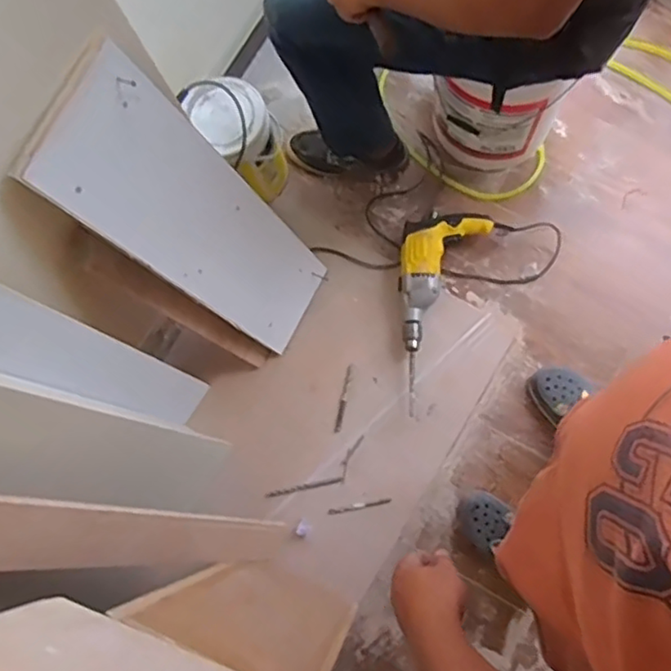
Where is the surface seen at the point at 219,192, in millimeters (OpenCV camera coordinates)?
(-184, -229, 1056)

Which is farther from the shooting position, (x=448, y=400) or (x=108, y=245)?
(x=448, y=400)

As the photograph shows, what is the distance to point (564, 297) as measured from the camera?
1324 millimetres

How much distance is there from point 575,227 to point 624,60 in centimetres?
41.9

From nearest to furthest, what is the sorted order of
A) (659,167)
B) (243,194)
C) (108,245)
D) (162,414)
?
(108,245) → (243,194) → (162,414) → (659,167)

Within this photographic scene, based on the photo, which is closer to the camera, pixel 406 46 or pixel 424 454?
pixel 406 46

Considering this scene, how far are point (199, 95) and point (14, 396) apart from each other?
2.481 ft

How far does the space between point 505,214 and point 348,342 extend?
44.6 cm

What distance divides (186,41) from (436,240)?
0.588m

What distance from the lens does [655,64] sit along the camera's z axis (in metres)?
1.399

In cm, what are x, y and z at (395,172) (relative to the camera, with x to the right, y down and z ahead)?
(13.8, -36.0, 141.4)

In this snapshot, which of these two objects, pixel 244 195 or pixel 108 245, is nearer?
pixel 108 245

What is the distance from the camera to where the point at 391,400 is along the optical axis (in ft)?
4.209

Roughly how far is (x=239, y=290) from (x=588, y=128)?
0.856 meters

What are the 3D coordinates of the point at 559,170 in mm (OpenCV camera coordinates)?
(499, -365, 1383)

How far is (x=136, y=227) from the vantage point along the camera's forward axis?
95.7 centimetres

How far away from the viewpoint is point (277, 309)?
4.165ft

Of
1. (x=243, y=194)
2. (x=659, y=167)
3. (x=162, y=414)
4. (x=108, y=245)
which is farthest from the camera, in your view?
(x=659, y=167)

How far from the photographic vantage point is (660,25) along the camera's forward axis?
1.425 m

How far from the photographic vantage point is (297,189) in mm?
1420

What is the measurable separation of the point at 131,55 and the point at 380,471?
83.9cm

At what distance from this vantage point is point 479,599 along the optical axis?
1241 mm

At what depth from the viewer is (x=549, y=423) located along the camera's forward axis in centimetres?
127.0
